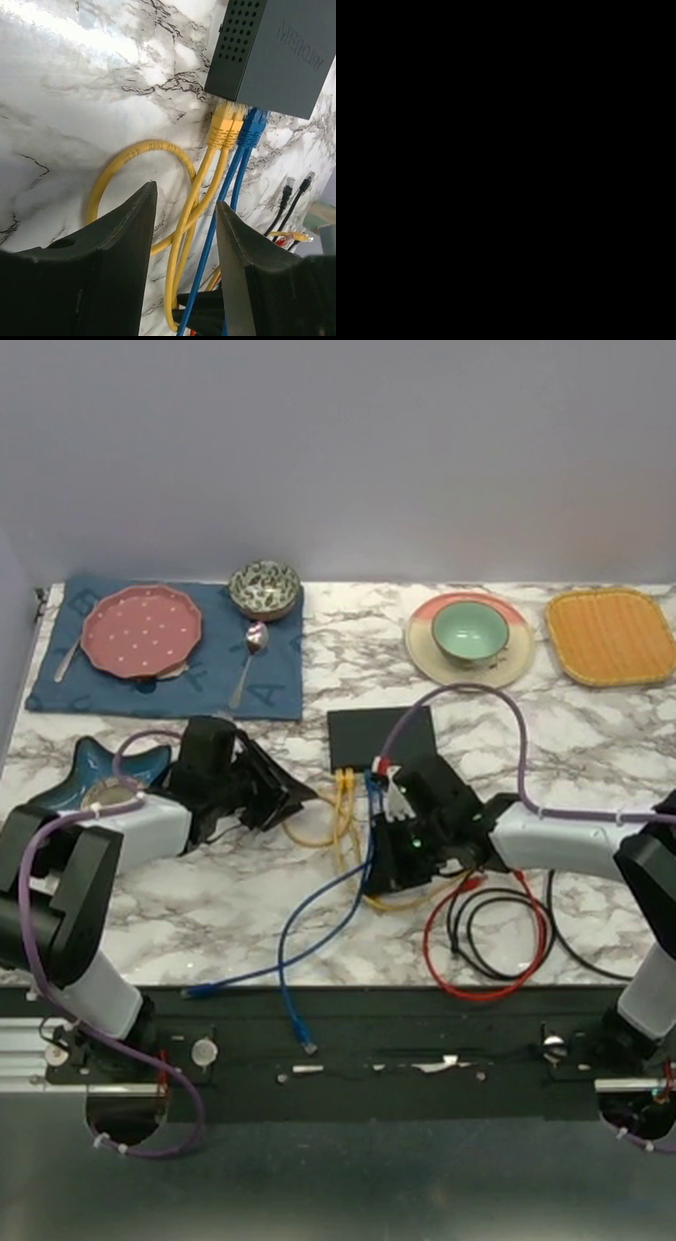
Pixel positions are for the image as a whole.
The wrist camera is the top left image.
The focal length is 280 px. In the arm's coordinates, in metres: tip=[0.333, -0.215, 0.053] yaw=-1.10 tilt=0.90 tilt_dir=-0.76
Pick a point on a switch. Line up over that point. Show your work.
Switch: at (280, 49)
Spot straight below the gripper: (142, 179)
Gap right in the picture ≈ 0.098 m
Gap up in the picture ≈ 0.065 m
Picture right, in the arm's axes = (cos(yaw), sin(yaw)) = (cos(-1.10), sin(-1.10)) = (0.454, -0.891)
Picture up, in the arm's axes = (-sin(yaw), cos(yaw)) = (0.891, 0.454)
Move = gap right × picture right + gap up × picture up = 0.098 × (0.454, -0.891) + 0.065 × (0.891, 0.454) = (0.102, -0.058) m
Target = tip + move = (0.333, -0.215) + (0.102, -0.058) = (0.435, -0.273) m
Distance to move = √(0.102² + (-0.058)²) = 0.117 m
Lined up before moving (within 0.02 m)? 0.117 ≥ 0.02, so no
